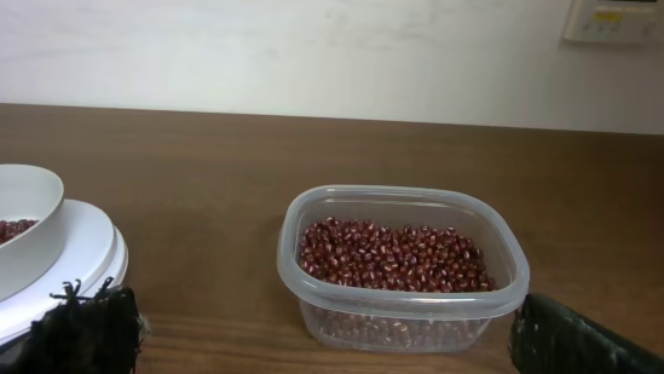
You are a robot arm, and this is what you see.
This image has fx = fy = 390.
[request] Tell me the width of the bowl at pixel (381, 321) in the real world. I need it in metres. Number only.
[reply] 0.156
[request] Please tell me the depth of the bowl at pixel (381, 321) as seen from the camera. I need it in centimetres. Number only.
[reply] 23.8
